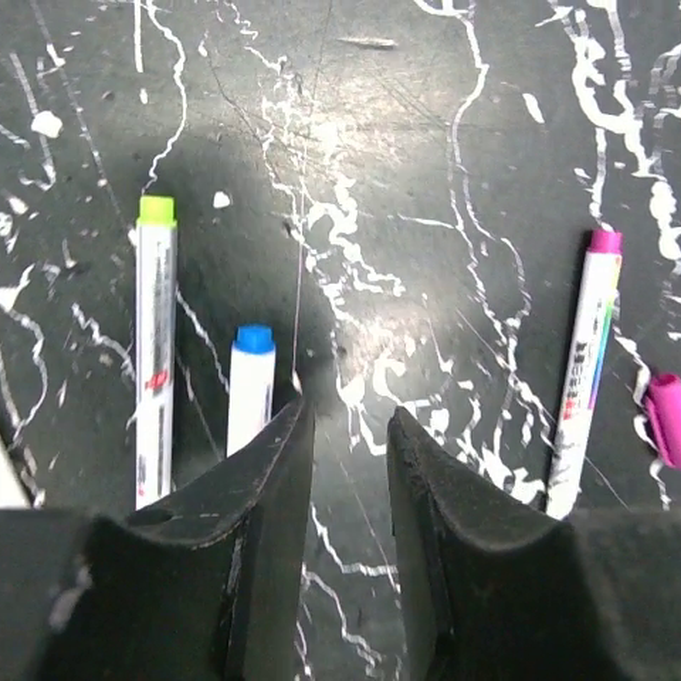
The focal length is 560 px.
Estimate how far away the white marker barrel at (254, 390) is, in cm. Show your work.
True size ≈ 1.2 cm
Edge pixels: (230, 389), (272, 391)
Size in pixels = √((272 - 230)² + (391 - 389)²) = 42 px
Distance from the camera = focal length · true size / size in pixels = 560 · 1.2 / 42 = 16.0 cm
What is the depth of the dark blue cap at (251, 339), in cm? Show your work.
True size ≈ 1.1 cm
Edge pixels: (236, 339), (273, 339)
Size in pixels = 273 - 236 = 37 px
Distance from the camera = focal length · true size / size in pixels = 560 · 1.1 / 37 = 16.6 cm
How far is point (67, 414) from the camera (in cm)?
16.8
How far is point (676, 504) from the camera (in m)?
0.23
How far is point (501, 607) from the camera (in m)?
0.05
